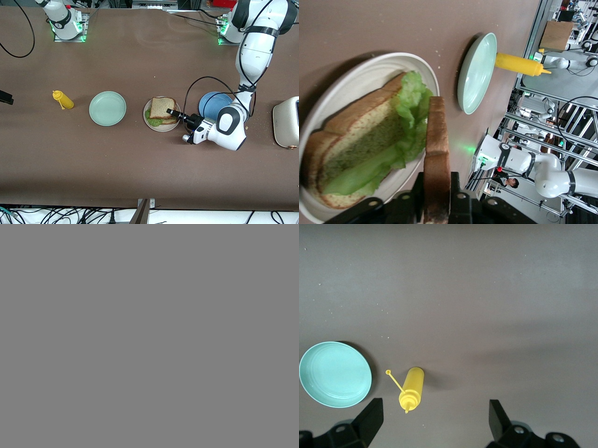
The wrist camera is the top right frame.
Operator: What do the fingertips have to move, sideways, up/down and forward/back, to reach the lettuce @ 408,121 in mm?
Robot: left: 38 millimetres, up: 50 millimetres, forward: 52 millimetres
Operator: Do you know how far the fingertips are from the plate @ 370,60 in mm?
Robot: ~125 millimetres
Operator: Distance, please: fingertips to the held slice @ 438,139. (Unit: mm)
Robot: ~44 millimetres
